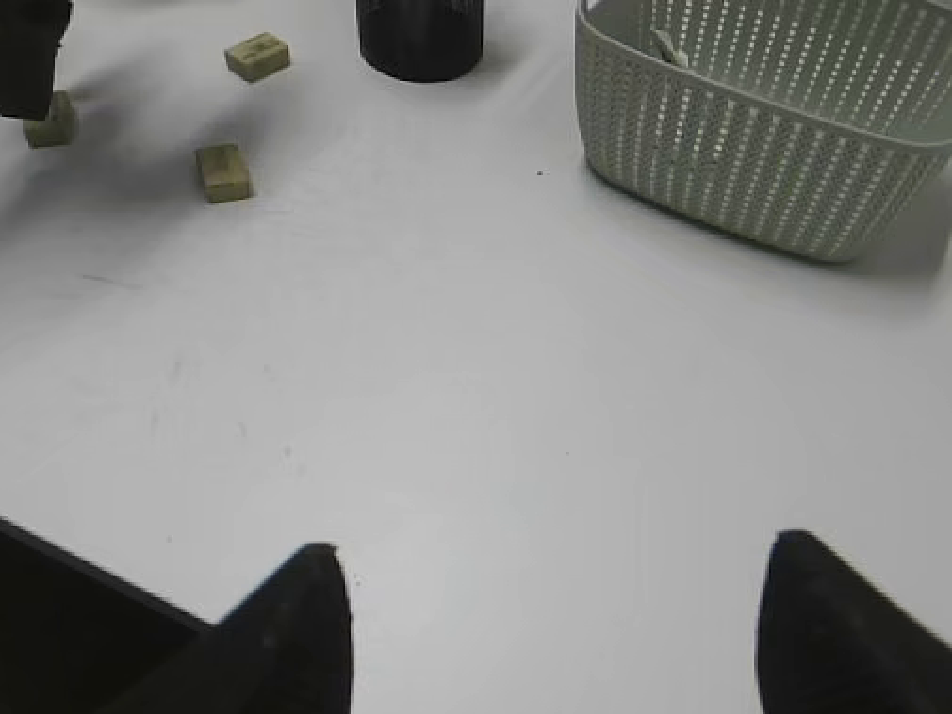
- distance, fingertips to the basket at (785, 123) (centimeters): 36.7
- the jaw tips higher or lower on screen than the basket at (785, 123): lower
